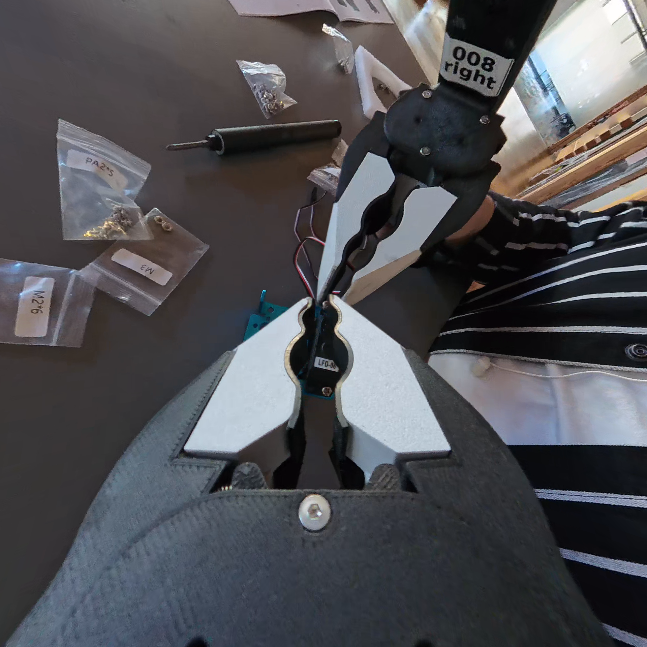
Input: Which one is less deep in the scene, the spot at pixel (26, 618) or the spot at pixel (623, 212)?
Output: The spot at pixel (26, 618).
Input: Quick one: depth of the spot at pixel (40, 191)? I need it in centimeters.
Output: 14.3 cm.
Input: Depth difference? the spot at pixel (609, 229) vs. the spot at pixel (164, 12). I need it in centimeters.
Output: 6.1 cm.
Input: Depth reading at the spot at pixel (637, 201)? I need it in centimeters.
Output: 29.0 cm.
